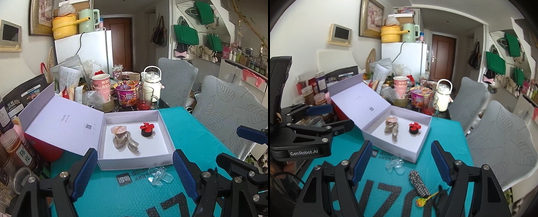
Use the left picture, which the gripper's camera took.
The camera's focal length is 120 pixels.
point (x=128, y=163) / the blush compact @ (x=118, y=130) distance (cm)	12.1
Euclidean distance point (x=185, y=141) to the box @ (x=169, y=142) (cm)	9.3
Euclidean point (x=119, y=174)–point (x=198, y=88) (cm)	210.4
